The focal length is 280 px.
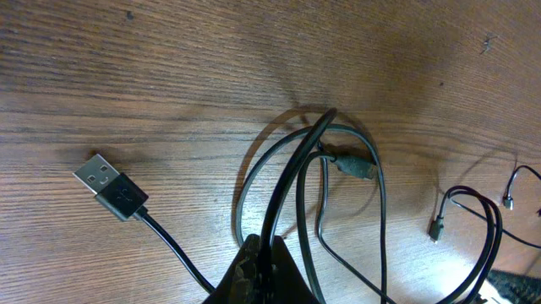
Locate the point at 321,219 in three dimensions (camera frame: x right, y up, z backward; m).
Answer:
(0.038, -0.051, -0.209)

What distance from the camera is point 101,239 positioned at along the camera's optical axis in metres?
0.134

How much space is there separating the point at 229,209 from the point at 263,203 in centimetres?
2.3

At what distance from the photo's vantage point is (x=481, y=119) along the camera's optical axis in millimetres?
262

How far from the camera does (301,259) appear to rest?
8.72 inches

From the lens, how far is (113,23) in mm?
101

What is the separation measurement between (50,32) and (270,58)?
0.087m

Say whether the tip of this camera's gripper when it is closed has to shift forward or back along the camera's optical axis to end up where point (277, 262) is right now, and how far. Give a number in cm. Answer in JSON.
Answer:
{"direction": "back", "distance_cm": 2.3}

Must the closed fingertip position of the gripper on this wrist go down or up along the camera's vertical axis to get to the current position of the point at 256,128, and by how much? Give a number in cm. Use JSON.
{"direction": "up", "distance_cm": 4.6}

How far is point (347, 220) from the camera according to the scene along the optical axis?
22.9cm

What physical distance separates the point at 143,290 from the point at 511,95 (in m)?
0.362

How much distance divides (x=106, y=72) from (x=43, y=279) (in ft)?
0.344

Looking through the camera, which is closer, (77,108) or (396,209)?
(77,108)

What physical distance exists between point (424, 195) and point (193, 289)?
0.761 feet

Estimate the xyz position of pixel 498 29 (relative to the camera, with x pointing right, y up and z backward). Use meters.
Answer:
(0.179, 0.096, -0.214)

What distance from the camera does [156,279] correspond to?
0.162 metres

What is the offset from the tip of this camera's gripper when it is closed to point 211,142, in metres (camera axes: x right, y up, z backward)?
(-0.029, 0.039, -0.045)

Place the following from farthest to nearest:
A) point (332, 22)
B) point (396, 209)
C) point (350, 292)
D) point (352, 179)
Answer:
point (350, 292) > point (396, 209) > point (352, 179) > point (332, 22)

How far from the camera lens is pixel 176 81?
120mm

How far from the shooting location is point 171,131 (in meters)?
0.128

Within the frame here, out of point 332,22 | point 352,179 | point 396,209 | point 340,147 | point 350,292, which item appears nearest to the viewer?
point 332,22

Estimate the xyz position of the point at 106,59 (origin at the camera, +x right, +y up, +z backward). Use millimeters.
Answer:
(-63, 36, -105)

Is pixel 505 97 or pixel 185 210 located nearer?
pixel 185 210

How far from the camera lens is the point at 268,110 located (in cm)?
14.8

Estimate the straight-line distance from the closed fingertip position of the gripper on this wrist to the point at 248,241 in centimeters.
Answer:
1.2

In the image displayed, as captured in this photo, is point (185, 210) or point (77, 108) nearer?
point (77, 108)

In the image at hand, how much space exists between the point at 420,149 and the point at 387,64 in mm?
97
